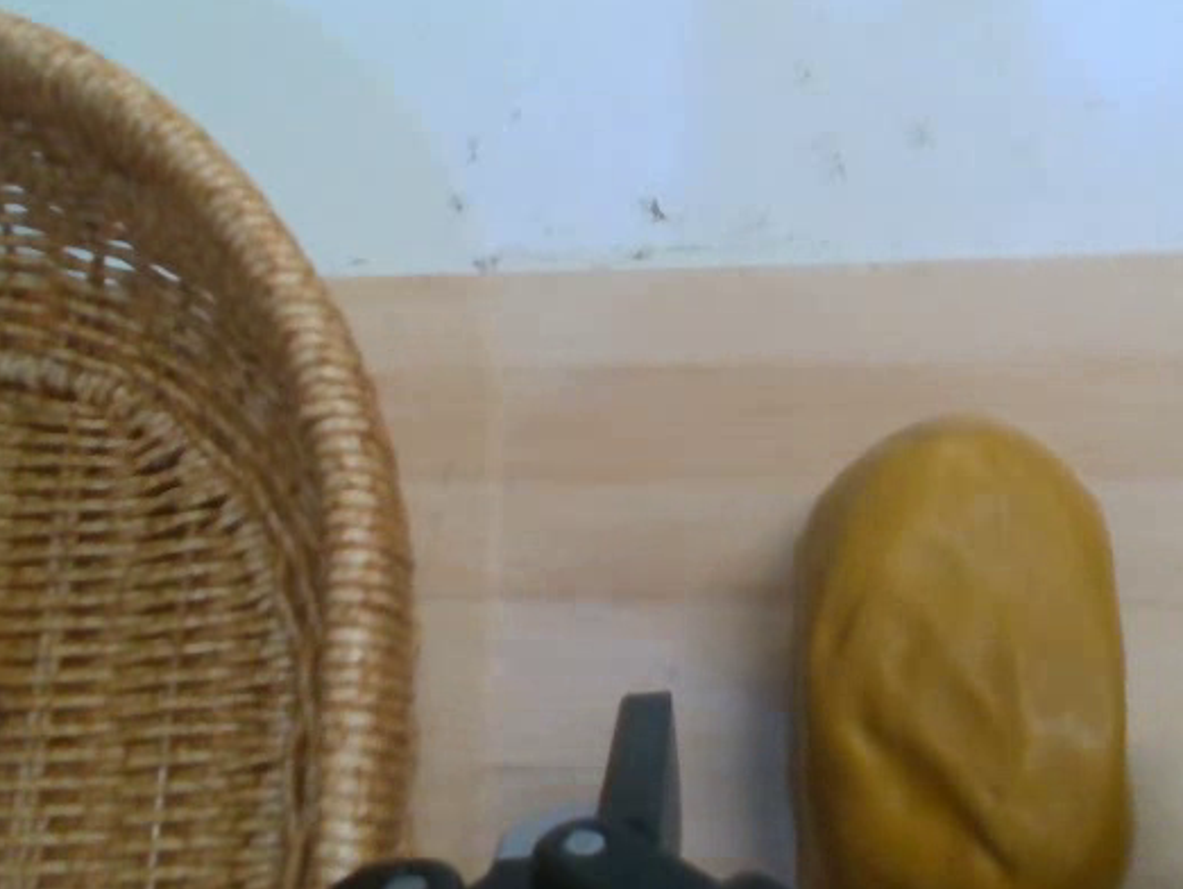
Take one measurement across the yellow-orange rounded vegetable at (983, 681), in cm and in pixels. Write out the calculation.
Real span ≈ 4.8 cm
Edges: (797, 693), (1123, 673)
Span in pixels = √((1123 − 797)² + (693 − 673)²) = 327 px
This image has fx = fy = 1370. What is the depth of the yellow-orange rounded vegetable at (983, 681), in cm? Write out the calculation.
Depth = focal length × real span ÷ span in pixels = 1370 × 4.8 ÷ 327 = 20.1 cm
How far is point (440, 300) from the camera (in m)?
0.299
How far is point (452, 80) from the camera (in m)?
0.320
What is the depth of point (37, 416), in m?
0.280
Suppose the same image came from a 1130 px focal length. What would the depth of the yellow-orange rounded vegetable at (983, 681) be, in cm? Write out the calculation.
Depth = focal length × real span ÷ span in pixels = 1130 × 4.8 ÷ 327 = 16.6 cm
